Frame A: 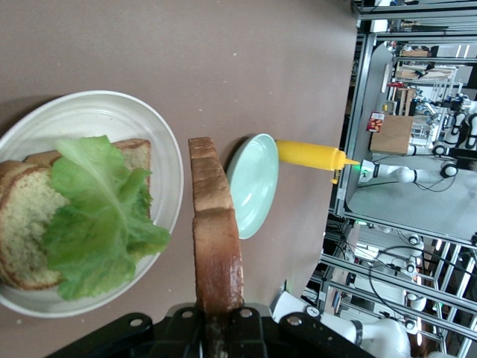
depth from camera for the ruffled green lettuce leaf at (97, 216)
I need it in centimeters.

22 cm

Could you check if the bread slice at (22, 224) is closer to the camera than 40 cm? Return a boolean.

true

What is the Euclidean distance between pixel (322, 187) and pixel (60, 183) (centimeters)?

113 cm

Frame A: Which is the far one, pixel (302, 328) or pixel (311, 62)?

pixel (311, 62)

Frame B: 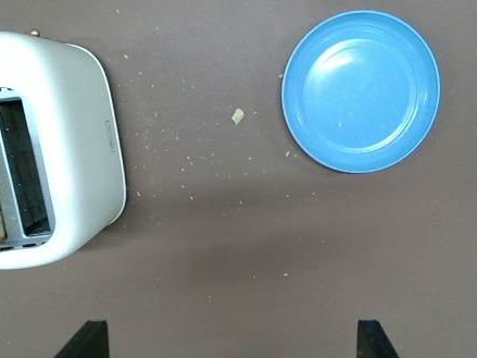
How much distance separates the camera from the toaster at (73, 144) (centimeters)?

41 cm

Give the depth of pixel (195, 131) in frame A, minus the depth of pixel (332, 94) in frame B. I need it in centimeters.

-14 cm

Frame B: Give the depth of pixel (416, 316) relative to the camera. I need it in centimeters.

59 cm

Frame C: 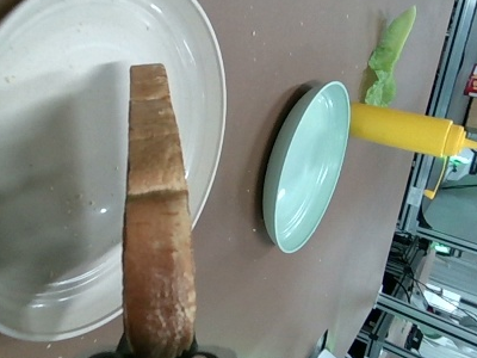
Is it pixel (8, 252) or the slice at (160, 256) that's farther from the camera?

pixel (8, 252)

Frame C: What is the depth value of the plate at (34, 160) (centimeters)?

21 cm

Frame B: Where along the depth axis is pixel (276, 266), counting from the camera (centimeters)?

58 cm

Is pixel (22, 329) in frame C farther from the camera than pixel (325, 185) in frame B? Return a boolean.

false

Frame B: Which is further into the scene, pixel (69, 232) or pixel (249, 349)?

pixel (249, 349)

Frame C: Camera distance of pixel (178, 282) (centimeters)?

11 cm

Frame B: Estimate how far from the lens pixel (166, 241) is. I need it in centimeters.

58 cm

